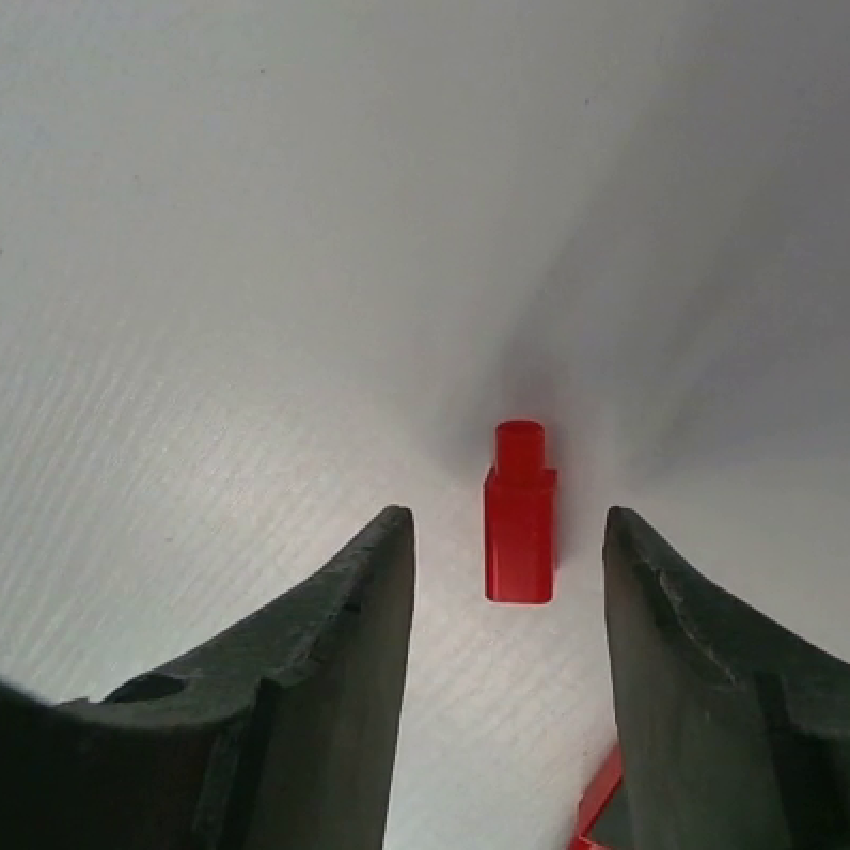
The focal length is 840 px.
Work out how long the red cap located at column 517, row 496 is. Give it in cm. Roughly is fine.
=> about 4 cm
Would a 3 cm slot accommodate the red cap located at column 517, row 496 widthwise?
=> yes
Looking at this photo, what's the depth of the red cap located at column 517, row 496, in cm? Roughly is fine.
=> about 15 cm
